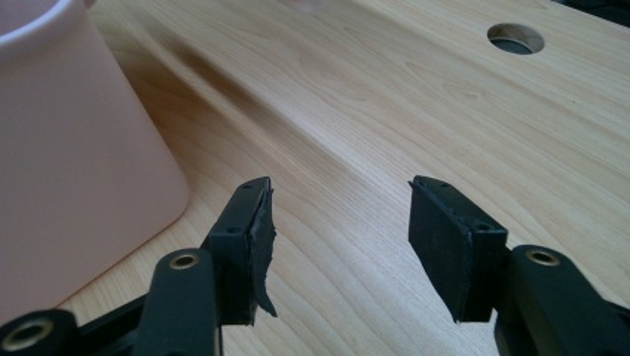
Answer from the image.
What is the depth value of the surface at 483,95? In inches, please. 10.0 in
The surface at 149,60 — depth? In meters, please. 0.290 m
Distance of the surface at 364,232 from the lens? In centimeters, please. 19.2 cm
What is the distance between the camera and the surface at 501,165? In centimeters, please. 21.6 cm
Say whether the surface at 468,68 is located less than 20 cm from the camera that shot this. Nope
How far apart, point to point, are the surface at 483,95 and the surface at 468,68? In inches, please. 1.3 in
